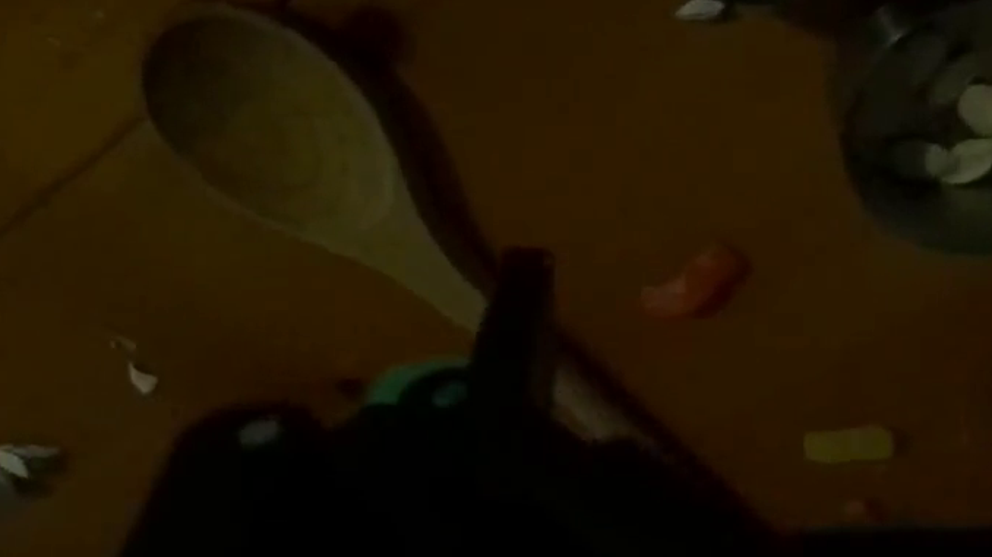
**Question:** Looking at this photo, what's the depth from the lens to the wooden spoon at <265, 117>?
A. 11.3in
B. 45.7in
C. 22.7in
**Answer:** A

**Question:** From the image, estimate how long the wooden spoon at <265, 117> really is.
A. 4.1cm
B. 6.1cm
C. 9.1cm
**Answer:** C

